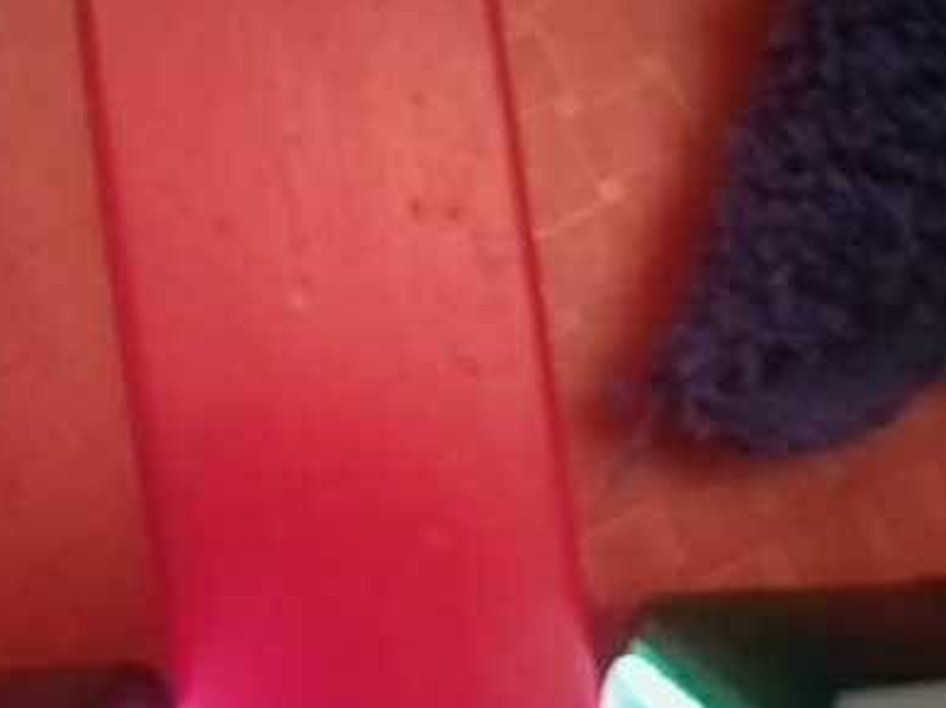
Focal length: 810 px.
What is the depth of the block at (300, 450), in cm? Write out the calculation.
Actual size ≈ 3.2 cm
Edge pixels: (144, 473), (553, 414)
Size in pixels = √((553 − 144)² + (473 − 414)²) = 413 px
Distance = focal length × actual size ÷ size in pixels = 810 × 3.2 ÷ 413 = 6.3 cm
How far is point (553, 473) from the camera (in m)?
0.063
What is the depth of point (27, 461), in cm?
6.6
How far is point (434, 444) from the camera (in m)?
0.062
